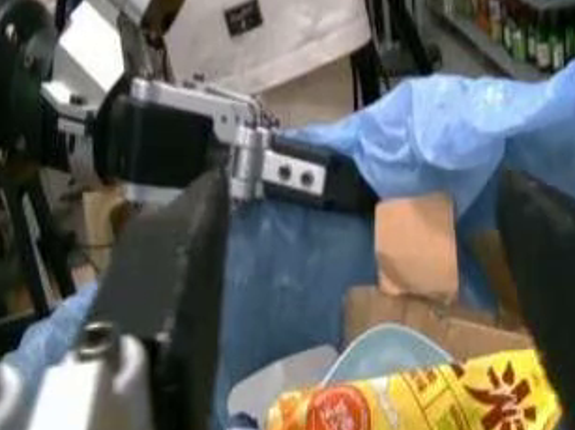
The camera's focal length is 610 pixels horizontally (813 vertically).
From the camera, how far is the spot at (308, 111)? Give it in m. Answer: About 0.843 metres.
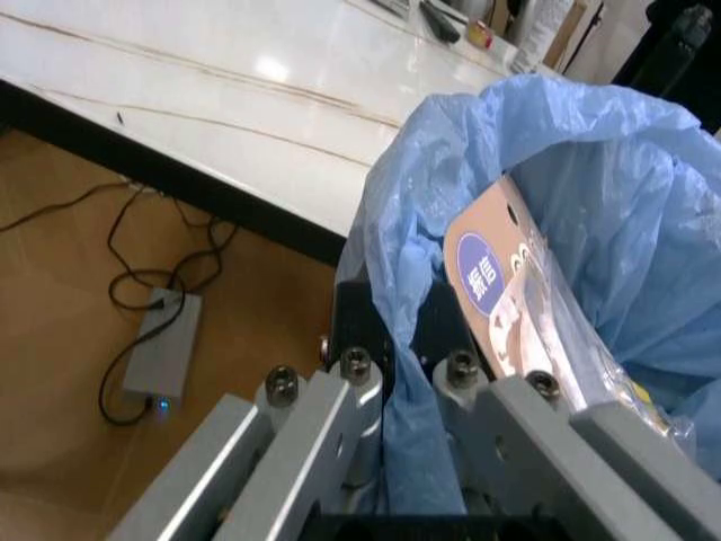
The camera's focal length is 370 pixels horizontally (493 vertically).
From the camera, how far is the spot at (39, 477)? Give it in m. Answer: About 0.759 metres.
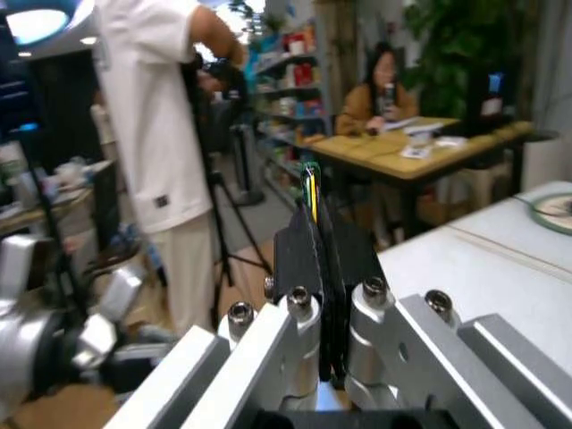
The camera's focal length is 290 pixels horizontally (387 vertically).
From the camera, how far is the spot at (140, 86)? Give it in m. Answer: About 0.932 metres.
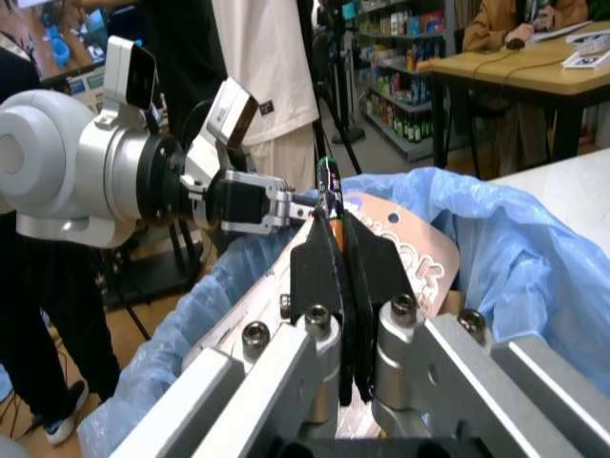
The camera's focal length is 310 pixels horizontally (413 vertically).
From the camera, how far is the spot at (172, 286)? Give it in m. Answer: About 2.049 metres.
